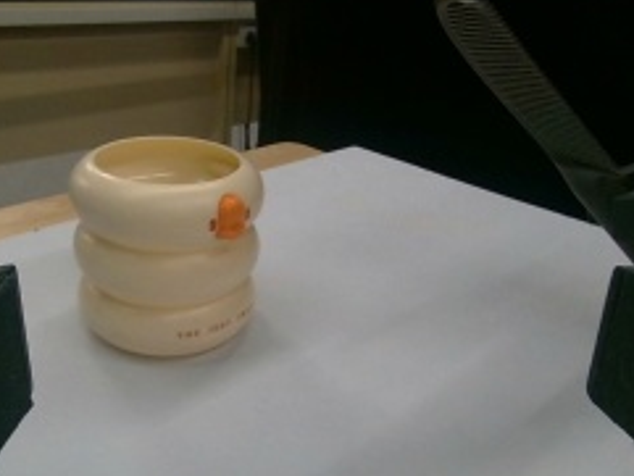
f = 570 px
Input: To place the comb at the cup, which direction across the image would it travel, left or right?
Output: left
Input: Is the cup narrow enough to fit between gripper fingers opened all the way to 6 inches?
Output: yes
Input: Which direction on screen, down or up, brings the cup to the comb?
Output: up
